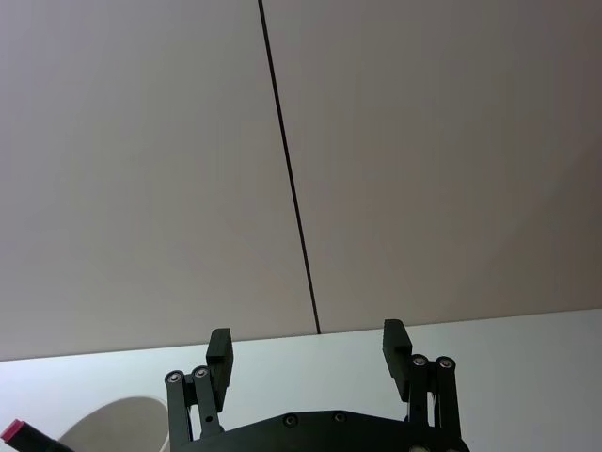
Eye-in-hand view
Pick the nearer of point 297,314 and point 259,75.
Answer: Closer: point 259,75
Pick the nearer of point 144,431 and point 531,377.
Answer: Closer: point 144,431
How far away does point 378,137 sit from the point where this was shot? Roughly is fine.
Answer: Its depth is about 41 cm.
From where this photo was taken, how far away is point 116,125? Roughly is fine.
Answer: 43 cm or so.
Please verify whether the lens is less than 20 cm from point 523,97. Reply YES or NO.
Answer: NO.
